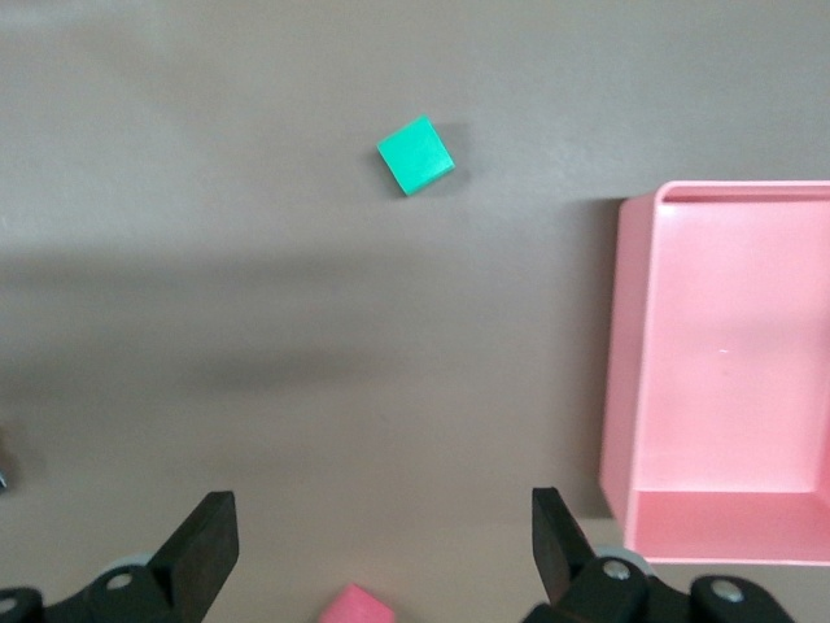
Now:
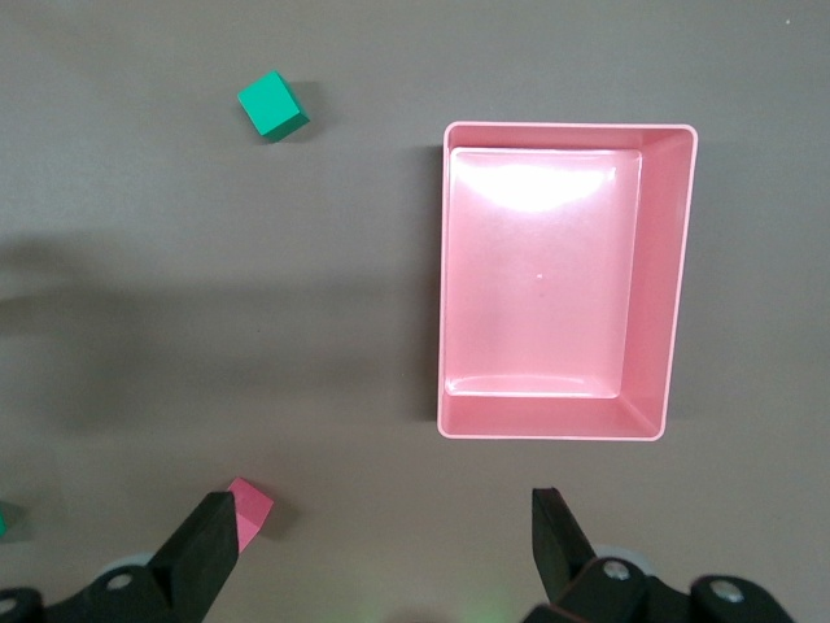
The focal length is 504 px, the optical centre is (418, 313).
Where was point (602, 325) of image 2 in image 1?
[800, 406]
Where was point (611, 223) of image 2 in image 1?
[819, 287]
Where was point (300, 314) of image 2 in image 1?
[434, 398]
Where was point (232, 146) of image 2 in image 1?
[359, 201]
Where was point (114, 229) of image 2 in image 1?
[214, 300]
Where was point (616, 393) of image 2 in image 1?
[810, 487]
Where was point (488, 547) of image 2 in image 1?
out of view
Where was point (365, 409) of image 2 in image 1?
[507, 505]
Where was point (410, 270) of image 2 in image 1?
[569, 345]
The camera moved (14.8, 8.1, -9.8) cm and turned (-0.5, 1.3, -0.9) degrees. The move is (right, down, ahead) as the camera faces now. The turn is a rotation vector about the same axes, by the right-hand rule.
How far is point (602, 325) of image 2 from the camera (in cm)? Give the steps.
Match in image 1: (800, 406)
Lens distortion: small
Without the rotation = (800, 406) rotated by (0.5, -1.3, 0.9) degrees = (780, 406)
Shift in x = 780 - 602 = 178 px
Pixels from centre = 780 - 418 = 362 px
Depth = (focal length · move right - pixels from centre · move ahead) / shift = (504 · 14.8 - 362 · (-9.8)) / 178 = (7459.2 - (-3547.6)) / 178 = 11006.8 / 178 = 61.8 cm
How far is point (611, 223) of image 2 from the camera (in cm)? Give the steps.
Match in image 1: (819, 287)
Lens distortion: small
Without the rotation = (819, 287) rotated by (0.5, -1.3, 0.9) degrees = (801, 289)
Shift in x = 801 - 611 = 190 px
Pixels from centre = 801 - 418 = 383 px
Depth = (focal length · move right - pixels from centre · move ahead) / shift = (504 · 14.8 - 383 · (-9.8)) / 190 = (7459.2 - (-3753.4)) / 190 = 11212.6 / 190 = 59.0 cm
